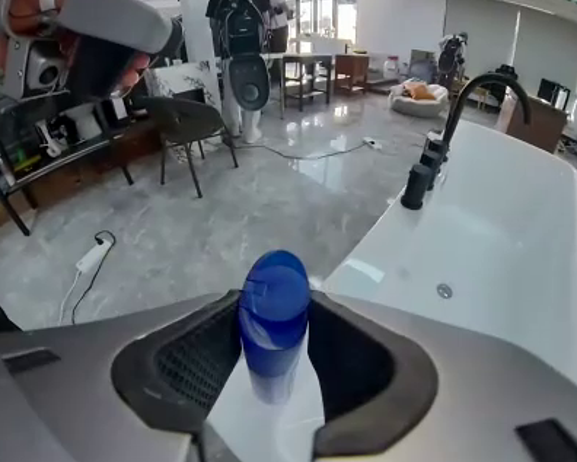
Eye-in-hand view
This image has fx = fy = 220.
Query: Range to the spot at pixel (287, 213), in metres?
Result: About 1.32 m
Query: Range to the black faucet at pixel (417, 185), in metres?
Result: About 0.39 m
Query: Range to the spot at pixel (112, 283), in metres?
Result: About 0.93 m
Query: Range to the spot at pixel (201, 216), in metres?
Result: About 1.29 m
Query: Range to the spot at pixel (378, 107), in metres?
Result: About 3.02 m
